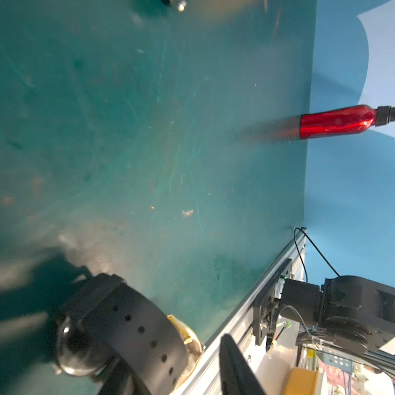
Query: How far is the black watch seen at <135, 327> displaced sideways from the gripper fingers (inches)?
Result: Close to 0.7 inches left.
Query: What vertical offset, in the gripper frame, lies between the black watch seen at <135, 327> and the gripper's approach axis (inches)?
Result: Estimate: 0.5 inches up.
